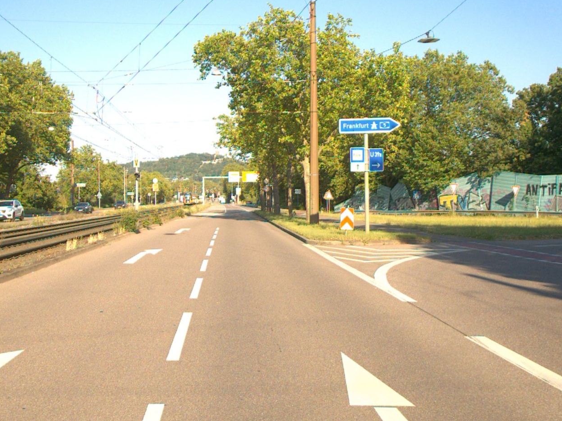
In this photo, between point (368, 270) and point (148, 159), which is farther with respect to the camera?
point (148, 159)

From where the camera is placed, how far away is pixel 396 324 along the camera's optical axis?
31.2 feet

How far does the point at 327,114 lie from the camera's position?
4222 cm

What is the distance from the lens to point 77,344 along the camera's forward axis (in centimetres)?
777

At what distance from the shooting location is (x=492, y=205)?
78051 millimetres

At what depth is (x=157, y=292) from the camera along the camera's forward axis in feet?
40.7

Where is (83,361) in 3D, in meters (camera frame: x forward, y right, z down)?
(6.93, -1.89, 1.37)

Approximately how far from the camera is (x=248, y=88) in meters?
46.0

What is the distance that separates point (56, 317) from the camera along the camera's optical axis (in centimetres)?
952

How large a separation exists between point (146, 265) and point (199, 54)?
3126cm

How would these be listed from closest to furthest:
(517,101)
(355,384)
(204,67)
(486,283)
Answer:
1. (355,384)
2. (486,283)
3. (204,67)
4. (517,101)

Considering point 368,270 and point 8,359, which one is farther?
point 368,270

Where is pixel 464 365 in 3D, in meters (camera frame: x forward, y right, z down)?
(7.20, 1.78, 1.43)

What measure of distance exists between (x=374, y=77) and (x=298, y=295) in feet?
109

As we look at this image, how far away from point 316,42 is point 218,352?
128 feet

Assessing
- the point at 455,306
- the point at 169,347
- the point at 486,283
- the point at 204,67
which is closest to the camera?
the point at 169,347

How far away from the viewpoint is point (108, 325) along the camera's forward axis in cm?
907

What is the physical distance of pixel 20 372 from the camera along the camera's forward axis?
653 centimetres

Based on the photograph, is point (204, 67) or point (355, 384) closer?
point (355, 384)

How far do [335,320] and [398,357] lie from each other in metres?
2.37

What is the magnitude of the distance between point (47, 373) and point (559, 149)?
3011 inches

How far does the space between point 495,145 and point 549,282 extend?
209ft

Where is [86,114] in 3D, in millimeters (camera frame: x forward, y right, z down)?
(37374, -10091, -4757)
